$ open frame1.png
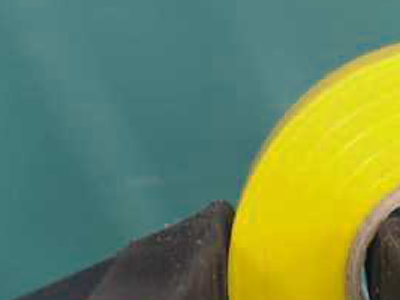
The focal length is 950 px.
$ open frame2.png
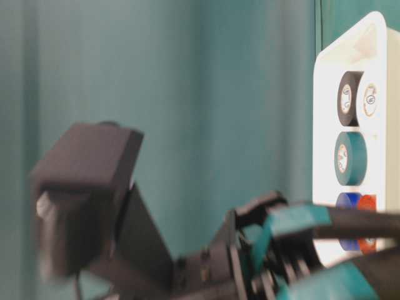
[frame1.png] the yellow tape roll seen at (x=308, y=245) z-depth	0.124 meters.
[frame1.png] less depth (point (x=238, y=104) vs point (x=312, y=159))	Point (x=312, y=159).
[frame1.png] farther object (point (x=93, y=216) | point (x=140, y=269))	Point (x=93, y=216).
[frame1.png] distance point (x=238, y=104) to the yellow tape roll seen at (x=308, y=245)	0.120 meters.
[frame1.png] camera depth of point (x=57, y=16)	0.244 meters.
